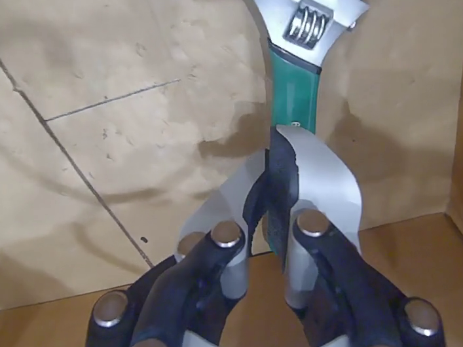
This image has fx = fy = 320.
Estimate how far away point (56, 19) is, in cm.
10.9
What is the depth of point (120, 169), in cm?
14.5
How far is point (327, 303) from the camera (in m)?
0.080
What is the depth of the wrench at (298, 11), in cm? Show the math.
Physical size ≈ 3.6 cm
Opposite edges: (260, 13), (367, 8)
Apparent size = √((367 - 260)² + (13 - 8)²) = 107 px
Distance = focal length · physical size / apparent size = 320 · 3.6 / 107 = 10.8 cm
